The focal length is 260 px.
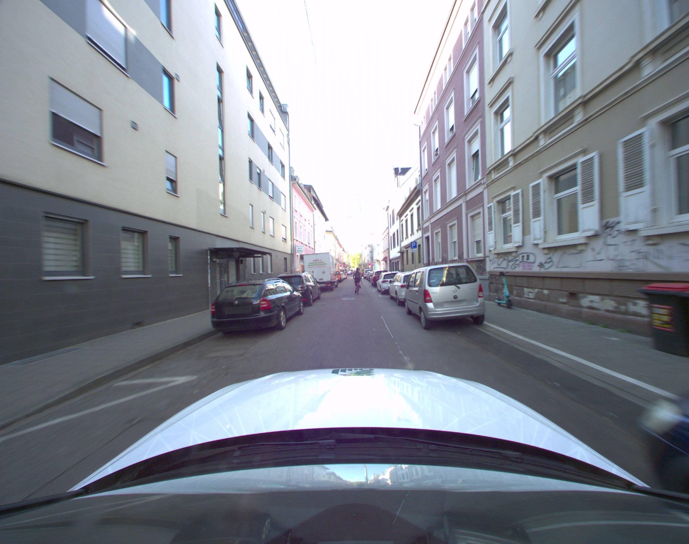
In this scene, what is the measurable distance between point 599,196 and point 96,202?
11.9m

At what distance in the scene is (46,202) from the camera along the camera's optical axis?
211 inches

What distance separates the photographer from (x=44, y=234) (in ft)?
17.4

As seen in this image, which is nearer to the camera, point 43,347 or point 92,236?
point 43,347

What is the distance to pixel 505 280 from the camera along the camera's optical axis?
8.82 m

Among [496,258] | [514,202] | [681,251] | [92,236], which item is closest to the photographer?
[681,251]

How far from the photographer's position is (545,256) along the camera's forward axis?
750 centimetres

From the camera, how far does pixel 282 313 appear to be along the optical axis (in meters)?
7.25

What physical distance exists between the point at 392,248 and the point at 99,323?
116ft

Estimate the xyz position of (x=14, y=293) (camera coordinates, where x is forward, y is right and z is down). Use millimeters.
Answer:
(4797, -6226, 420)

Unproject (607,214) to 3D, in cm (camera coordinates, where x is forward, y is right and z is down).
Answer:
(559, 560, -119)

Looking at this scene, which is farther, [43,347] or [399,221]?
[399,221]

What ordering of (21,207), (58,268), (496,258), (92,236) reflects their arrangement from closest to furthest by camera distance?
1. (21,207)
2. (58,268)
3. (92,236)
4. (496,258)

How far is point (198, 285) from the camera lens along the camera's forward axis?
10421 mm

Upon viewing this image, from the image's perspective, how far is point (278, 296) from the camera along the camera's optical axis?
7175 millimetres

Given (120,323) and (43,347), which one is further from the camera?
(120,323)

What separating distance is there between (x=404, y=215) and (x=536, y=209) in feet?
71.1

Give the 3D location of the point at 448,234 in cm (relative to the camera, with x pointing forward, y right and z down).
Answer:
(1517, 583, -206)

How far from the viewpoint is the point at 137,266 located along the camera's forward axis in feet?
25.7

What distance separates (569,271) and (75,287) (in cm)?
1180

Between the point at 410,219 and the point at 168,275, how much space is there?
71.1 ft

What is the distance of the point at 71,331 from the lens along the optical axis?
18.9 ft

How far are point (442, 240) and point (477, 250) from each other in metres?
3.95
